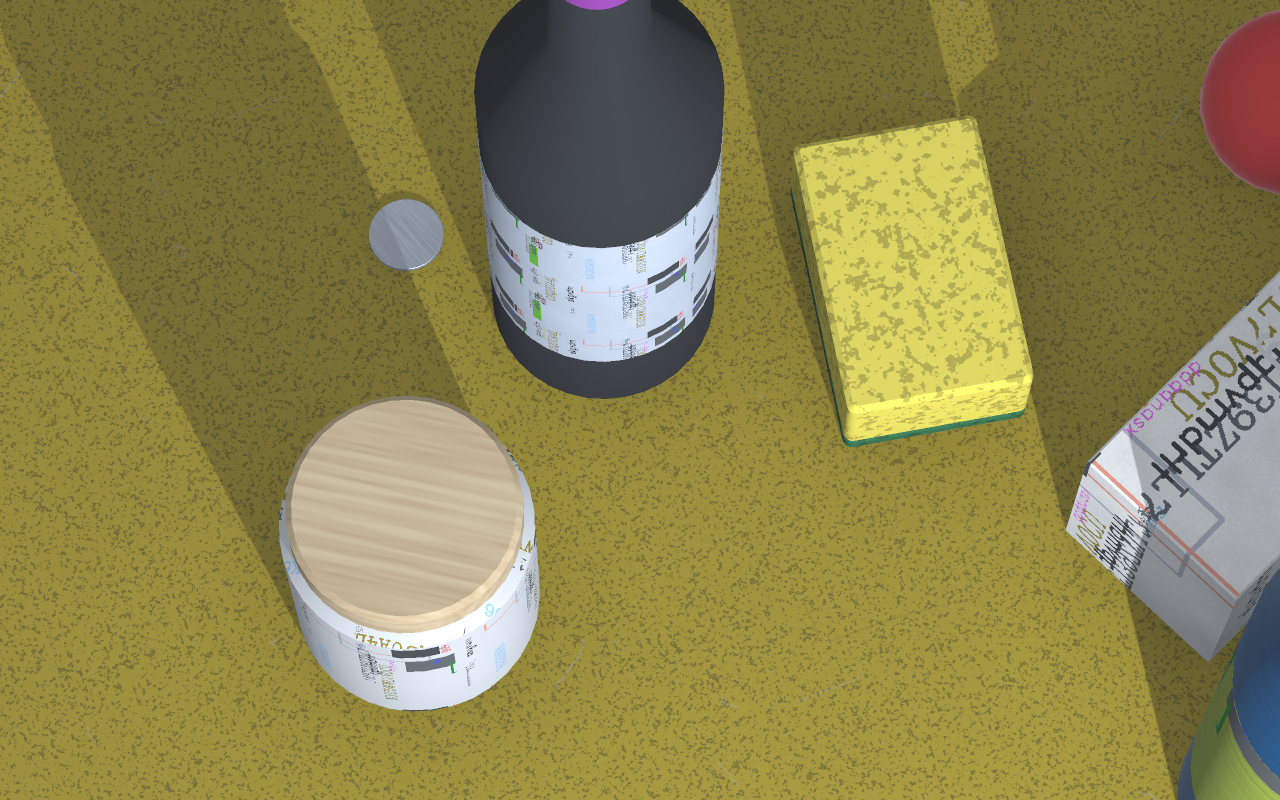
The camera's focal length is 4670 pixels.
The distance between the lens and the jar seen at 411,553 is one hundred forty-six centimetres.
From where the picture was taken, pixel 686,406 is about one hundred fifty-eight centimetres away.
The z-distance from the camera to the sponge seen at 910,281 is one hundred fifty-five centimetres.
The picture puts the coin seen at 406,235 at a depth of one hundred sixty centimetres.
